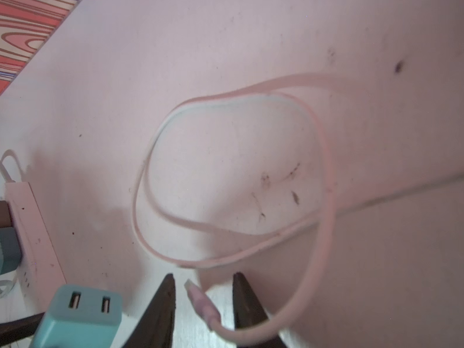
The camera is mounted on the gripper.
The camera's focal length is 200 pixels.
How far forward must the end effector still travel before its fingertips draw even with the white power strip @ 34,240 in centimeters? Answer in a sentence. Projected onto the approach axis, the distance from the fingertips to the white power strip @ 34,240 comes to 10.7 cm.
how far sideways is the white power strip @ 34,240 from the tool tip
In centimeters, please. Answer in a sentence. In the left-right direction, the white power strip @ 34,240 is displaced from the claw by 20.0 cm to the left.
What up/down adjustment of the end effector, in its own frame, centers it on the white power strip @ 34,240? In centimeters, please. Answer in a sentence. For the arm to point straight at the white power strip @ 34,240, its up/down shift in gripper coordinates is 8.0 cm down.
